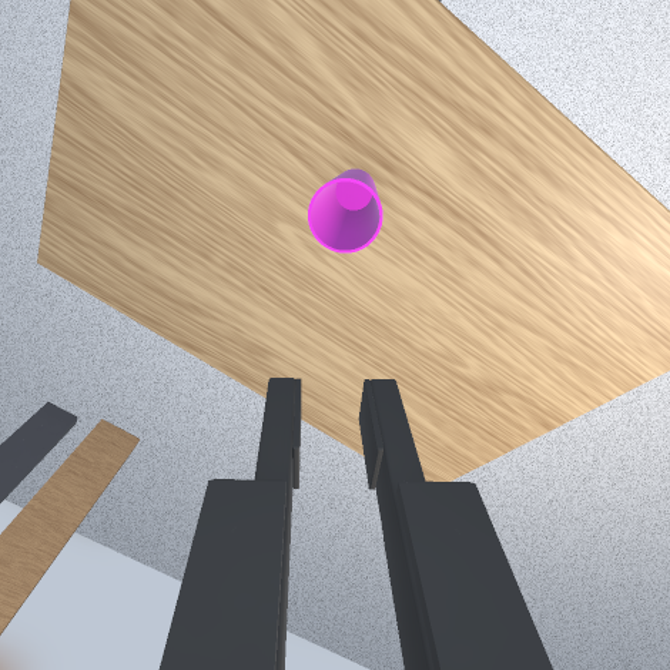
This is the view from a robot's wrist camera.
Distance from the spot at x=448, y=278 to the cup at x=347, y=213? around 0.158 m
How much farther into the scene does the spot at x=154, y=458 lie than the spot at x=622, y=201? around 1.978 m
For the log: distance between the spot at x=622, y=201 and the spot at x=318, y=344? around 0.402 m
